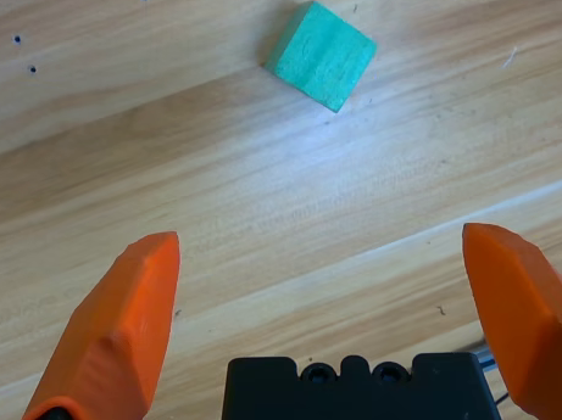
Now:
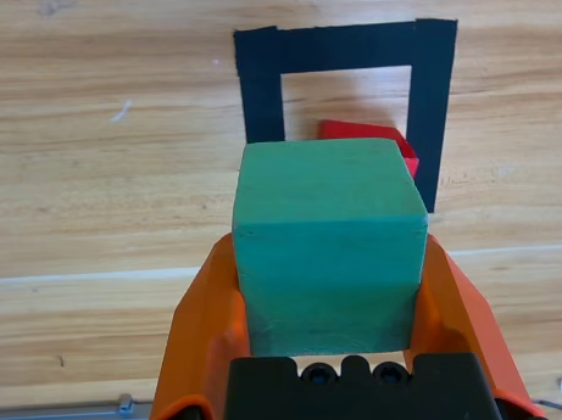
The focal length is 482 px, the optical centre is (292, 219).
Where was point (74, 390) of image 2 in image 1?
[447, 340]
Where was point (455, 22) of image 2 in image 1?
out of view
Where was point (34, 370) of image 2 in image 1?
[417, 328]
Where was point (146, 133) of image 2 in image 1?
[526, 71]
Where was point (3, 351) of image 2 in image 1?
[394, 314]
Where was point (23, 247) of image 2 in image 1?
[425, 202]
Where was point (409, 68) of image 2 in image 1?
out of view
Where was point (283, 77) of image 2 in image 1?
out of view
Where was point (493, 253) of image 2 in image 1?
out of view
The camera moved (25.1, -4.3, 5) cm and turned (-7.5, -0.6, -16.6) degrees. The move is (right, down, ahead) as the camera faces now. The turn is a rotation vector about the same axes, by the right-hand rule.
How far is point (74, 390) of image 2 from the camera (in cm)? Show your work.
In image 1: (447, 340)
Lens distortion: small
Corrected for the turn = (447, 340) rotated by (7.5, 0.6, 16.6) degrees = (417, 314)
Parallax in x = 417 − 74 = 343 px
Pixels from centre = 417 − 292 = 125 px
Depth = (focal length × move right − pixels from centre × move ahead) / parallax = (482 × 25.1 − 125 × 5) / 343 = (12098.2 − 625) / 343 = 11473.2 / 343 = 33.4 cm
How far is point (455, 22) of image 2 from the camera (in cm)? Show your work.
In image 1: out of view, so can't triangulate
Depth ≈ 21.9 cm
